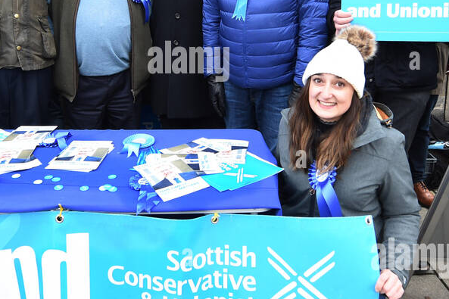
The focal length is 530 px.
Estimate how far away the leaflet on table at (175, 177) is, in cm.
211.1
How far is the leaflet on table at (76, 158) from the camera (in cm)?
239.5
